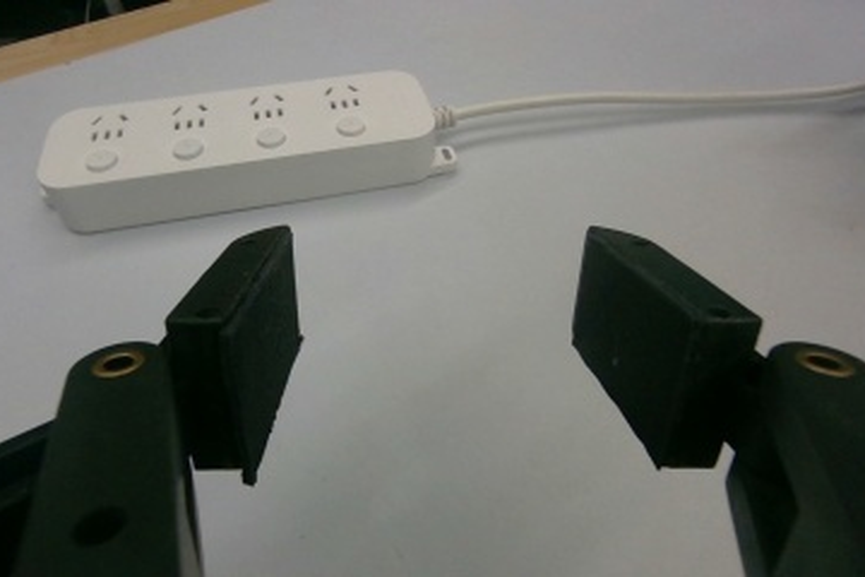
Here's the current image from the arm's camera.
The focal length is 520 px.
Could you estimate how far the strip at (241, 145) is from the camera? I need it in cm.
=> 26.7
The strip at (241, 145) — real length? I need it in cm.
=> 20.1
